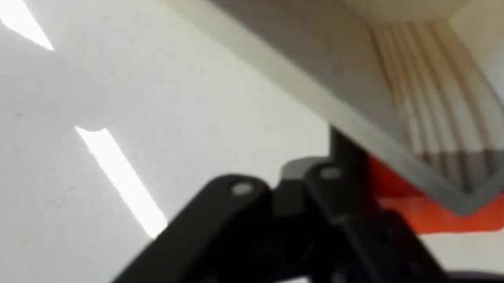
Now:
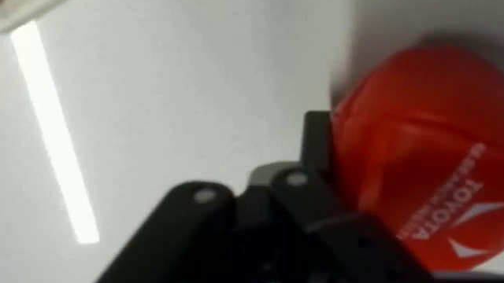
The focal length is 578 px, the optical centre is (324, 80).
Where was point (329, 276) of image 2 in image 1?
on the gripper
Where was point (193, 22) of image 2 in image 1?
hidden
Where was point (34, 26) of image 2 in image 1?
hidden
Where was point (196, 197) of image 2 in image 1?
on the gripper
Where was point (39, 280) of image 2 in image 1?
out of view
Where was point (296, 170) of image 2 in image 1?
on the gripper
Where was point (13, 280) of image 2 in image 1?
out of view
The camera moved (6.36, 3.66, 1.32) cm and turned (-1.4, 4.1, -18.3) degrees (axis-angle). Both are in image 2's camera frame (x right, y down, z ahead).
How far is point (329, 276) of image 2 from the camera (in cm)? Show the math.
Same point in image 1: it moves with the camera, so can't triangulate
Depth by eye ≈ 9.5 cm
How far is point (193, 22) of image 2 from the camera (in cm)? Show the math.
Same point in image 1: hidden, so can't triangulate
Depth by eye ≈ 16.1 cm
